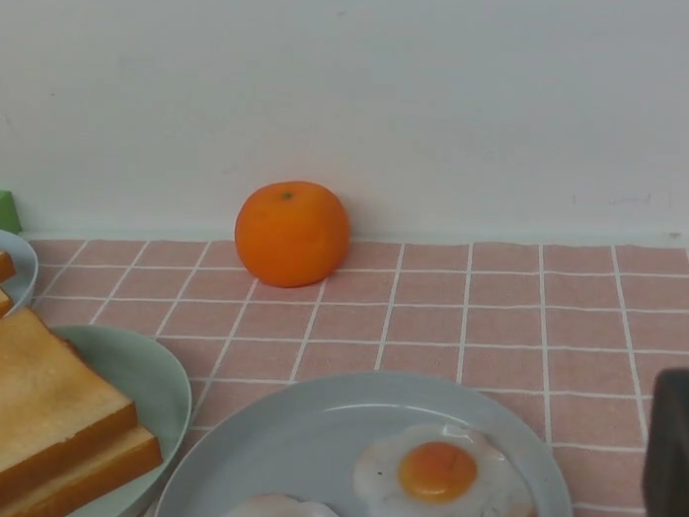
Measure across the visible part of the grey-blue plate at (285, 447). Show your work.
Physical span ≈ 18.0 cm
Opposite edges: (180, 464), (557, 464)
Span in the image = 557 − 180 = 377 px
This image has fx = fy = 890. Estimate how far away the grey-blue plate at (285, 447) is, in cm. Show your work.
Depth = focal length × physical span ÷ span in the image = 890 × 18.0 ÷ 377 = 42.5 cm
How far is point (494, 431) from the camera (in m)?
0.453
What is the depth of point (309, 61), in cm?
58.8
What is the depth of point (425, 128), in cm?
60.1
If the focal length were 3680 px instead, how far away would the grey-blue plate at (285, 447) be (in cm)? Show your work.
Depth = focal length × physical span ÷ span in the image = 3680 × 18.0 ÷ 377 = 175.7 cm
